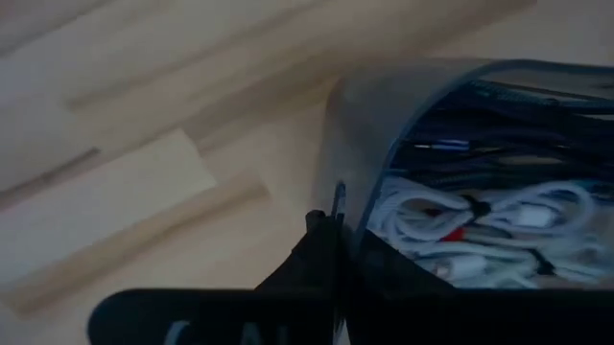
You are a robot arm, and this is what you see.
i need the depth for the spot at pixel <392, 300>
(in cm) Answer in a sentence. Relative to the camera, the spot at pixel <392, 300> sits at a depth of 5.4 cm.
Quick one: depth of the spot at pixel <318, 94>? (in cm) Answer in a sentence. The scene depth at the spot at pixel <318, 94> is 18.8 cm.
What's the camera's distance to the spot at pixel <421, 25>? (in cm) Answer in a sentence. Along the camera's viewing axis, the spot at pixel <421, 25> is 17.9 cm out.
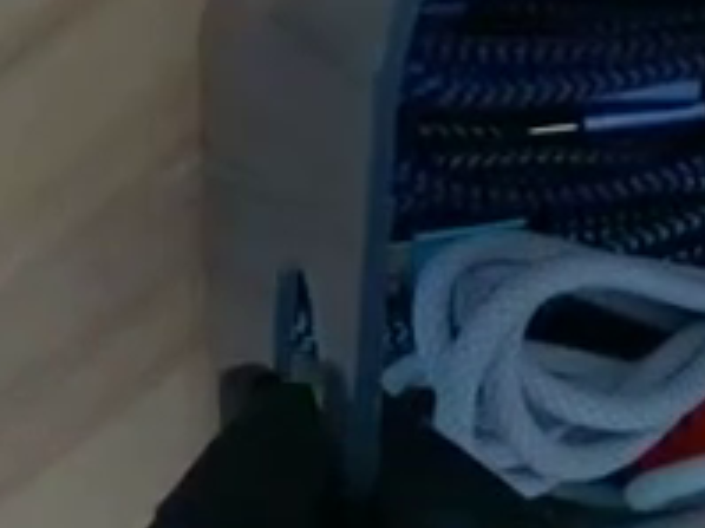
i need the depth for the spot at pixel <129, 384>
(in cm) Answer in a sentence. Relative to the camera, the spot at pixel <129, 384> sits at a depth of 17.0 cm.
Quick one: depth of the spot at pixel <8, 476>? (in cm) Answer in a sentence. The scene depth at the spot at pixel <8, 476> is 16.7 cm.
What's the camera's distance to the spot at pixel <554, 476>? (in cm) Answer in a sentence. Along the camera's viewing axis, the spot at pixel <554, 476> is 14.4 cm out.
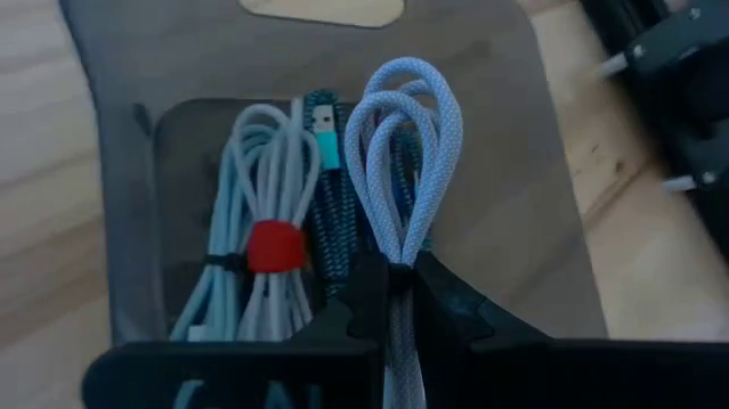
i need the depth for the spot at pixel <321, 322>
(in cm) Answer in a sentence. Relative to the camera, the spot at pixel <321, 322> sits at a depth of 6.4 cm.
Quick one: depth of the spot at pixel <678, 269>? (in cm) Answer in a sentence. The scene depth at the spot at pixel <678, 269> is 28.4 cm.
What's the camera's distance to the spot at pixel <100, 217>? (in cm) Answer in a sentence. Along the camera's viewing axis, the spot at pixel <100, 217> is 14.1 cm out.
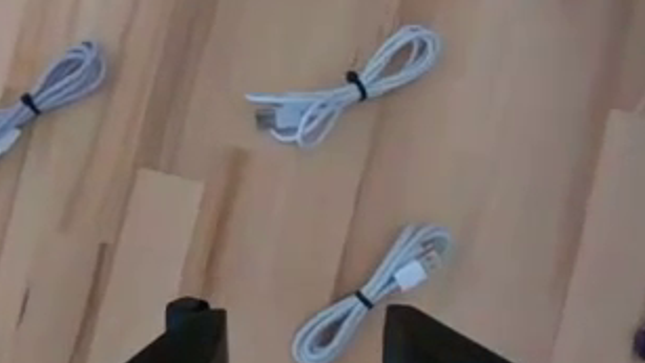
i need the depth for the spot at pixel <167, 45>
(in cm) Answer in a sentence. Relative to the camera, the spot at pixel <167, 45> sits at a depth of 43.0 cm.
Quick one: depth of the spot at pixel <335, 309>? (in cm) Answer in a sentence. The scene depth at the spot at pixel <335, 309> is 41.5 cm.
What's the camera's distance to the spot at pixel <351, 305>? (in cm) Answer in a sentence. Along the camera's viewing axis, the spot at pixel <351, 305> is 41.4 cm out.
